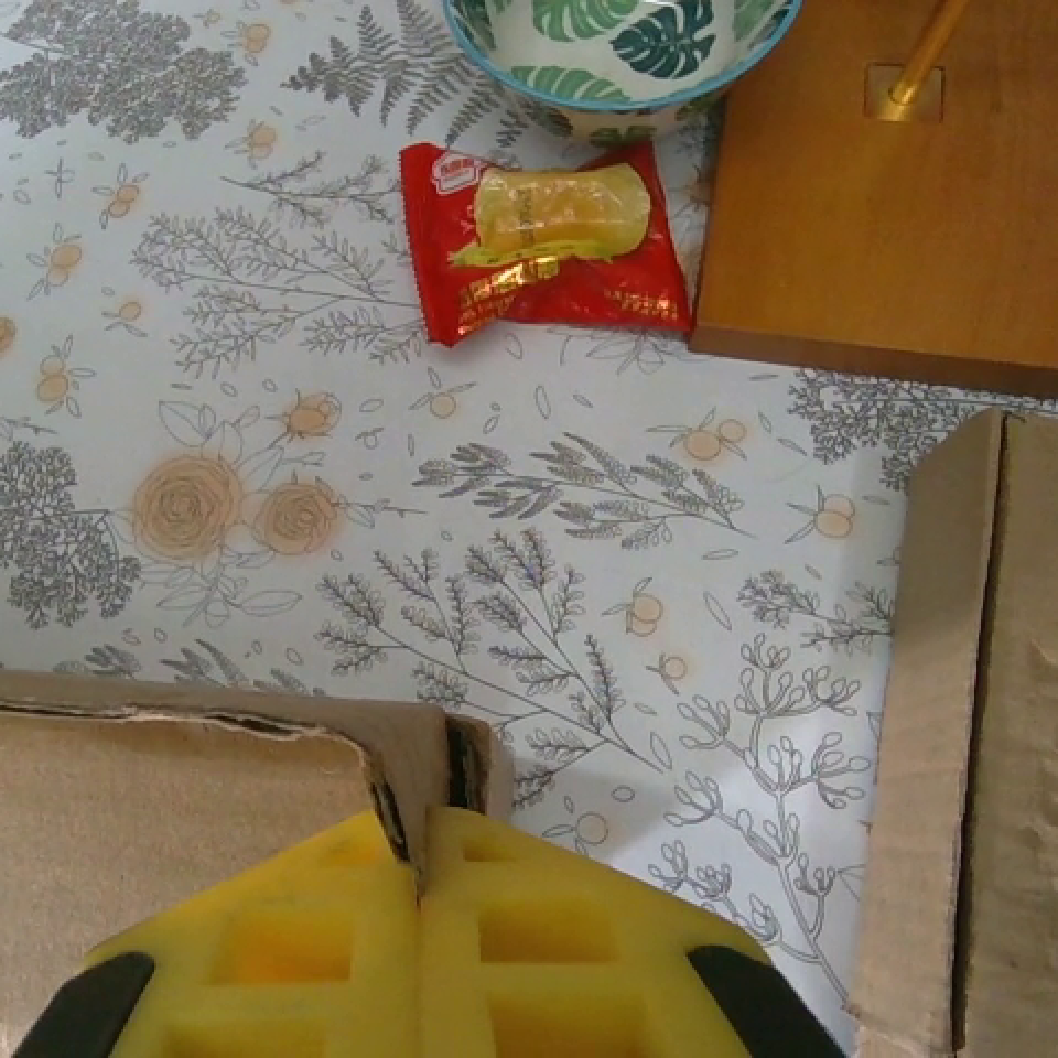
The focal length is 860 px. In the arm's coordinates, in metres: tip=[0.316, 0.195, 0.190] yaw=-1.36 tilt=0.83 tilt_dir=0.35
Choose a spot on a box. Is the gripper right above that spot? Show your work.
Box: at (27, 816)
Spot straight below the gripper: (498, 863)
Offset right in the image ≈ -0.050 m
Offset up in the image ≈ 0.006 m
Image right, in the arm's axes = (cos(yaw), sin(yaw)) = (cos(-1.36), sin(-1.36)) = (0.209, -0.978)
Image up, in the arm's axes = (-sin(yaw), cos(yaw)) = (0.978, 0.209)
Move = offset right × image right + offset up × image up = -0.050 × (0.209, -0.978) + 0.006 × (0.978, 0.209) = (-0.005, 0.050) m
Goal = tip + move = (0.316, 0.195) + (-0.005, 0.050) = (0.311, 0.245) m
Length of the move = √((-0.005)² + 0.050²) = 0.050 m
Lined up (within 0.02 m)? 0.050 ≥ 0.02, so no
